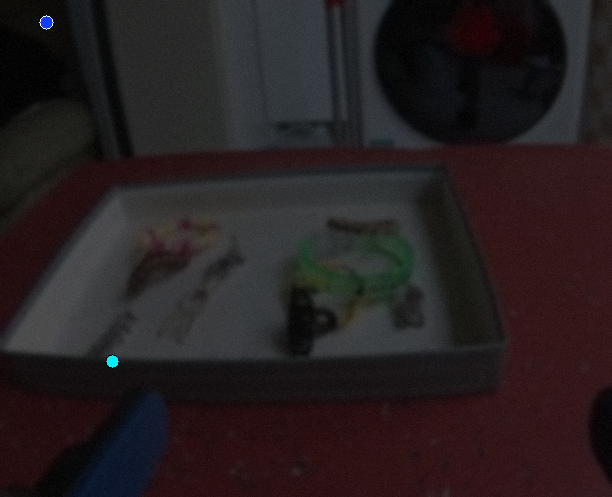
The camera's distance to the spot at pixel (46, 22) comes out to 49.9 in.
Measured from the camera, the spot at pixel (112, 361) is 9.7 in away.
